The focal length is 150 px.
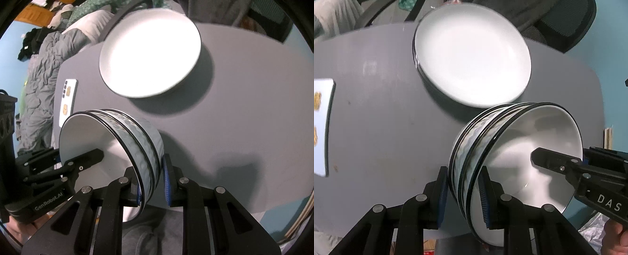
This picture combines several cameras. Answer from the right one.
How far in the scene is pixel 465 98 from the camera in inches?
6.23

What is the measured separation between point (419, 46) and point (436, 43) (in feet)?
0.094

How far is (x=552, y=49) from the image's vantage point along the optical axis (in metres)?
0.269

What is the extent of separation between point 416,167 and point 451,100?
0.101m

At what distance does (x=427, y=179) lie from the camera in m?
0.180

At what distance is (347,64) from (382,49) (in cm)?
6.0

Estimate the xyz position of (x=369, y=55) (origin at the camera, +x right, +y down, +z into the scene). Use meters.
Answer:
(-0.145, -0.107, 0.154)

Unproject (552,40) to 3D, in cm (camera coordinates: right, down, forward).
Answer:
(26.2, -27.9, 35.3)

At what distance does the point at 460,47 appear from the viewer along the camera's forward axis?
0.595ft

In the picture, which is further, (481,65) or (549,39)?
(549,39)

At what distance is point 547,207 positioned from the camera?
6.5cm

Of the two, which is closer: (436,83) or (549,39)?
(436,83)

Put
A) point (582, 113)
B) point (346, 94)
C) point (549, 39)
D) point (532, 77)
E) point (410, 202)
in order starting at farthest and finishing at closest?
point (549, 39), point (582, 113), point (532, 77), point (346, 94), point (410, 202)

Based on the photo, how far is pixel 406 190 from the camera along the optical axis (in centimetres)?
17.0

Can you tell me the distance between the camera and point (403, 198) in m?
0.168

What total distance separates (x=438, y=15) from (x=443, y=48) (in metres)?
0.049

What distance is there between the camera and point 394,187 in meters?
0.165

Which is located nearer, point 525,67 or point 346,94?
point 346,94

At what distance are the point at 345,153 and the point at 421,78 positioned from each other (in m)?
0.150

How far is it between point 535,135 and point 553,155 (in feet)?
0.093

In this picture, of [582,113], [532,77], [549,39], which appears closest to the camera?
[532,77]

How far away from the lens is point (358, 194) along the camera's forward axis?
0.145m

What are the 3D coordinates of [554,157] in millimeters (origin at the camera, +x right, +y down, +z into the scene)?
(79, 27, 118)
